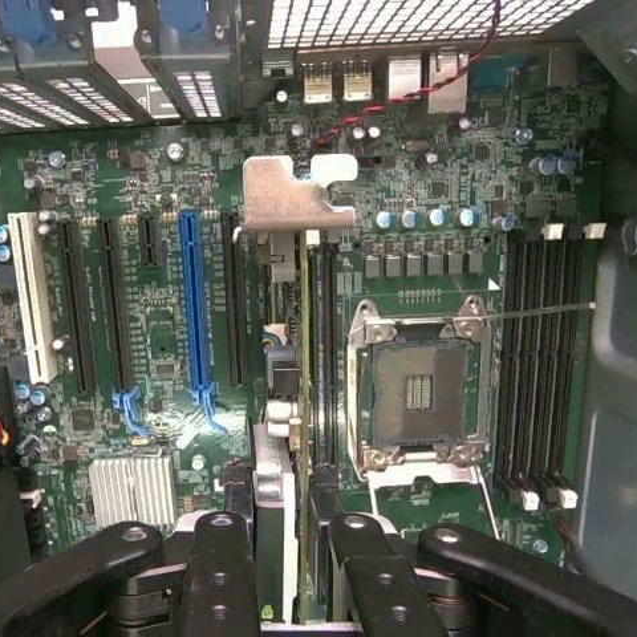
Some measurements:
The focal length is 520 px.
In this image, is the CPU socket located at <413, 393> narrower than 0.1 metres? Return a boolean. true
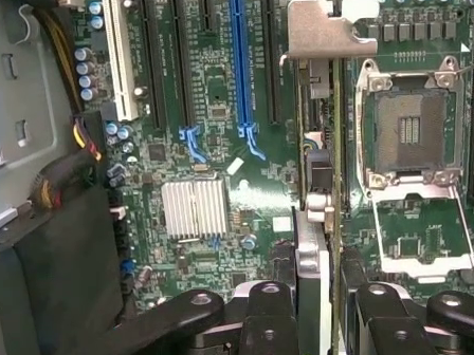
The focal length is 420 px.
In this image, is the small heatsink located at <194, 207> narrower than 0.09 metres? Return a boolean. true
